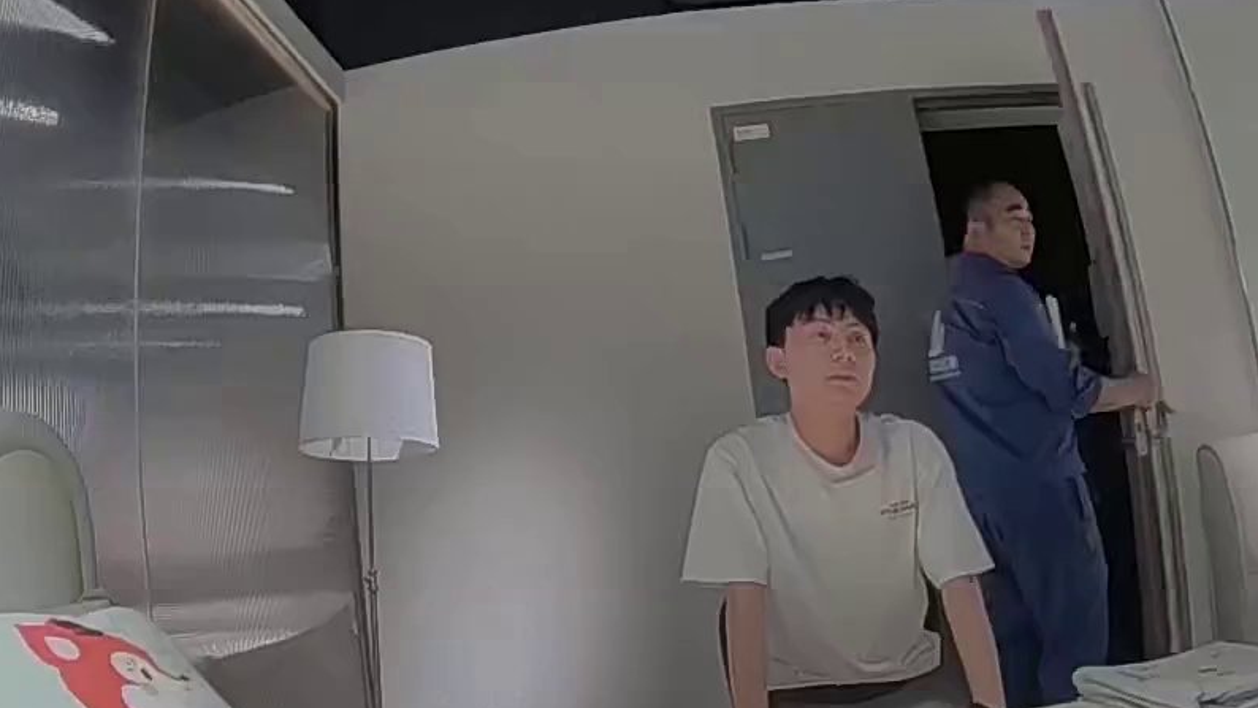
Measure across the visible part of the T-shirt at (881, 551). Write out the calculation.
Real size: about 50.8 cm
Opposite edges: (688, 551), (987, 551)
Size in the image = 987 - 688 = 299 px
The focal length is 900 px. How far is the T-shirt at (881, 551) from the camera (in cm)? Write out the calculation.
Distance = focal length * real size / size in the image = 900 * 50.8 / 299 = 152.9 cm
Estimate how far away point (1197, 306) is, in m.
2.761
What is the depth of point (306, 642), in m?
2.443
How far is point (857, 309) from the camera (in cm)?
146.3
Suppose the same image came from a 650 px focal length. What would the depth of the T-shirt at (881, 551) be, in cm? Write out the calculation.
Distance = focal length * real size / size in the image = 650 * 50.8 / 299 = 110.4 cm
